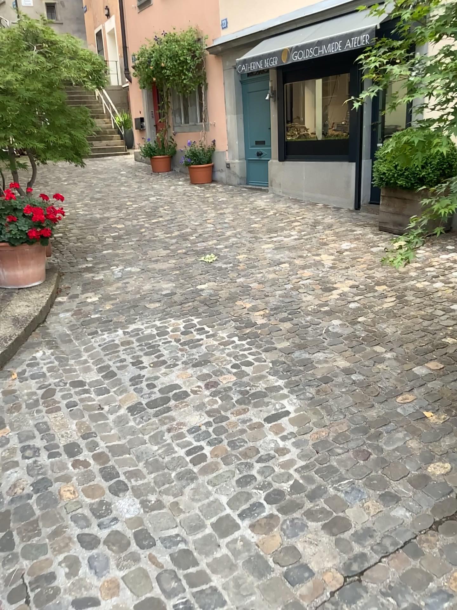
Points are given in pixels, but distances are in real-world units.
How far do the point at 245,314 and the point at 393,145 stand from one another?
2187 millimetres

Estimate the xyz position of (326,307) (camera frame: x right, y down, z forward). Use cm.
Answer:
(78, 7, 402)

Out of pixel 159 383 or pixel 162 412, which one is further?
pixel 159 383

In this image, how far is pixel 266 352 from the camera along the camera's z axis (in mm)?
3354

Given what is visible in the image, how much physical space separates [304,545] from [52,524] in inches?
38.9

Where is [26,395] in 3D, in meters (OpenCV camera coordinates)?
(-1.17, 0.56, 2.94)

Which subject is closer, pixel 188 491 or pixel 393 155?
pixel 393 155

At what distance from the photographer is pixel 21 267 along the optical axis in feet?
14.5

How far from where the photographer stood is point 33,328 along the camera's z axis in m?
3.82

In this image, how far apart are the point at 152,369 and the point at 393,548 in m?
1.80

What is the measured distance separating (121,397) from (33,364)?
0.78m

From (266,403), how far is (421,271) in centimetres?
265

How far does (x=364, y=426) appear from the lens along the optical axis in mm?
2557

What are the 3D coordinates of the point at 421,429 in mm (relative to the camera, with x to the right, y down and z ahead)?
(960, 646, 2512)

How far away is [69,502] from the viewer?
6.95 feet

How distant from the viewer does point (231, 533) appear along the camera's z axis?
1968mm

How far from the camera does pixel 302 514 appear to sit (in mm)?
2037

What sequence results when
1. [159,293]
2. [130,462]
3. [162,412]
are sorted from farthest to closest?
1. [159,293]
2. [162,412]
3. [130,462]

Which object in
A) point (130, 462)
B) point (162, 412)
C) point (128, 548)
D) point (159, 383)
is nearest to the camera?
point (128, 548)

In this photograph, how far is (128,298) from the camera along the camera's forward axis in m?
4.42

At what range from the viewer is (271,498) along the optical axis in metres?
2.13

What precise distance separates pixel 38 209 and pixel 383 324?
3.02 m
